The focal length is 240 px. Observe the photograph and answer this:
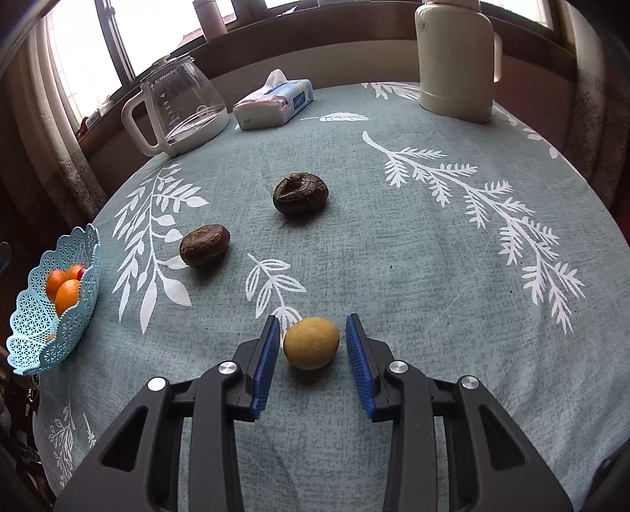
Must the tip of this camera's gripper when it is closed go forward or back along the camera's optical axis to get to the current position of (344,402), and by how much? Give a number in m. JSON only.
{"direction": "back", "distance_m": 0.027}

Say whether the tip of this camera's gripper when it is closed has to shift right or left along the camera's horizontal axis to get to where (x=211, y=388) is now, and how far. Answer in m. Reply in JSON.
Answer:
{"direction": "left", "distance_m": 0.034}

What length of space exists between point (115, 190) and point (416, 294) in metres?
1.20

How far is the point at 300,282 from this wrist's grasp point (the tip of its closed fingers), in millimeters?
33

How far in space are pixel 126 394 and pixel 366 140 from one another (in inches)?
12.88

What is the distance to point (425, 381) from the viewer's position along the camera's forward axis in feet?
0.22

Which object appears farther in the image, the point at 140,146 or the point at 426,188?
the point at 140,146

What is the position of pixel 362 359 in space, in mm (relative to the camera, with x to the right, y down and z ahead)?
(19, 38, 86)

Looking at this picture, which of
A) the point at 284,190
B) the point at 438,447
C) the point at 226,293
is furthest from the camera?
the point at 284,190

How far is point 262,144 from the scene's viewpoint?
0.28m

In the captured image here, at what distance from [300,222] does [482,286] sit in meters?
0.14

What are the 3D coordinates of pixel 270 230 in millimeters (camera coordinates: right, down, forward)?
(-33, -23, 188)

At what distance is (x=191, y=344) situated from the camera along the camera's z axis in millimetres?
139

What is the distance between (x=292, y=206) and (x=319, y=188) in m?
0.03

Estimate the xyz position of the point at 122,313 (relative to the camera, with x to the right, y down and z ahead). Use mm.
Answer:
(-176, 50, 169)

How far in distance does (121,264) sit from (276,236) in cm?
19.8

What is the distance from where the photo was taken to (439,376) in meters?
0.10

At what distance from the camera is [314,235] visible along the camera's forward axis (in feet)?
0.57

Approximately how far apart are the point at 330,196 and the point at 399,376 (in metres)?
0.16

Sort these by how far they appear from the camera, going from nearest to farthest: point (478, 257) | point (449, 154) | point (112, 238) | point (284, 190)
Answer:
1. point (478, 257)
2. point (284, 190)
3. point (449, 154)
4. point (112, 238)

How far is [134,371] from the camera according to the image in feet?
0.42

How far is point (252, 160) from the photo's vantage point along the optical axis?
0.27m

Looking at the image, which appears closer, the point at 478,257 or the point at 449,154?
the point at 478,257

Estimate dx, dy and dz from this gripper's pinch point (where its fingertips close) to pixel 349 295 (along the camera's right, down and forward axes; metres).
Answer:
(0.020, -0.016, 0.009)

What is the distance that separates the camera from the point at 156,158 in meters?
0.42

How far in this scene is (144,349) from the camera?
14.2 cm

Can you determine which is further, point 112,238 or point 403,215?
point 112,238
